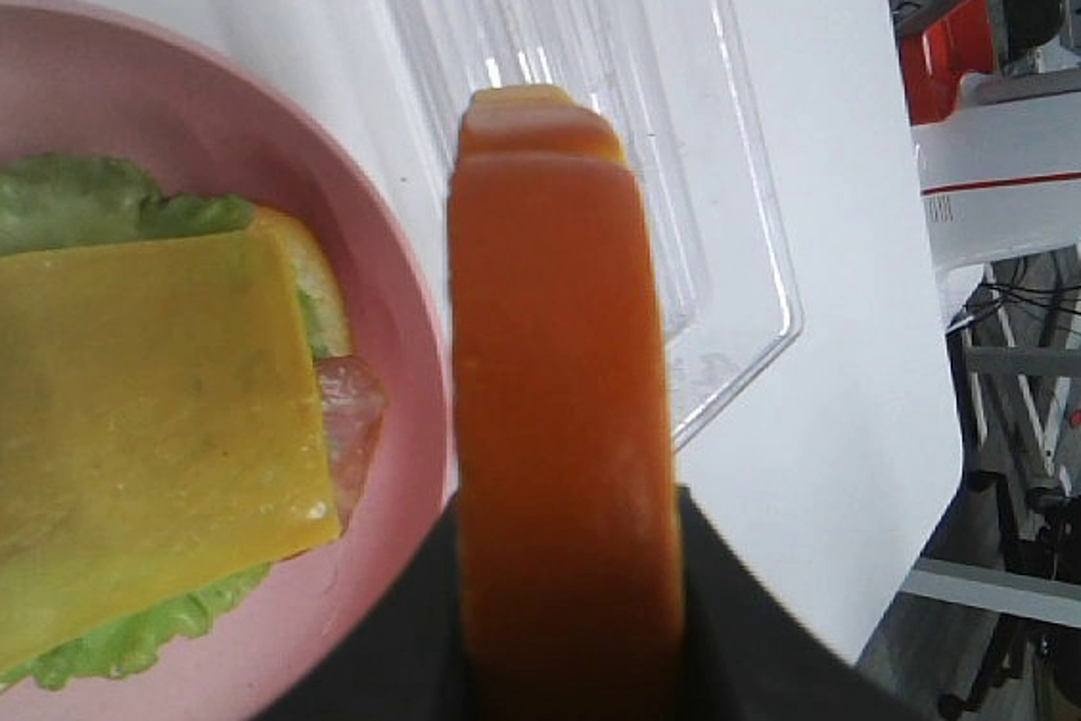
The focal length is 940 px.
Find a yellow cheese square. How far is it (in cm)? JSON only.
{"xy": [138, 430], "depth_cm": 20.9}
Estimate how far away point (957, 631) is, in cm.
284.1
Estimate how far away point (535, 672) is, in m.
0.077
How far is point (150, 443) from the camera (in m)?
0.211
